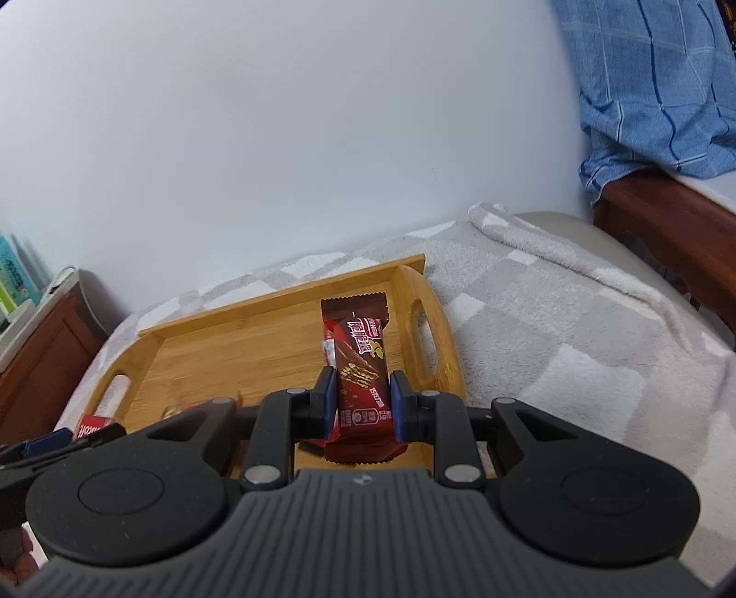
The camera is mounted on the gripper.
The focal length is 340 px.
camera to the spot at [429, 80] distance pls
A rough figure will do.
The camera is separated from the spot at [429, 80] by 41 centimeters.

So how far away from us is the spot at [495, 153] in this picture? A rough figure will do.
The picture puts the spot at [495, 153] at a depth of 47 centimeters.

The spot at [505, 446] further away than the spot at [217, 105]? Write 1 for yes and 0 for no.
0

